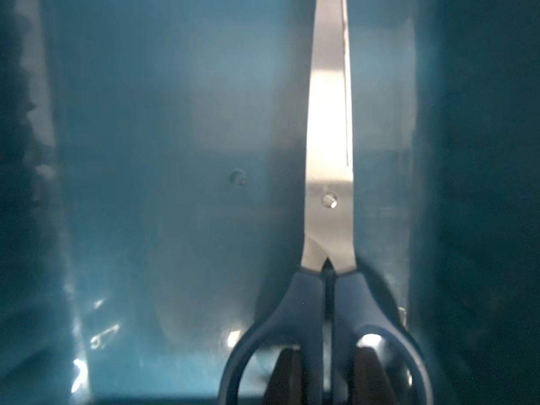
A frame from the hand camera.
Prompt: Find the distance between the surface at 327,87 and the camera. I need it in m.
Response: 0.080 metres.

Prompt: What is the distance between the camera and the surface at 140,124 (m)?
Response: 0.114 metres.

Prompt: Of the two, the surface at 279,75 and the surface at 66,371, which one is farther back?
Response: The surface at 66,371.

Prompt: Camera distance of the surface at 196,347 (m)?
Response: 0.123 metres.

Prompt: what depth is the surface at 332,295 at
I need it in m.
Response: 0.084 metres.

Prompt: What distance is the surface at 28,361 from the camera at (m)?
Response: 0.117 metres.

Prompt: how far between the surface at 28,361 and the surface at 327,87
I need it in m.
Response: 0.132 metres.

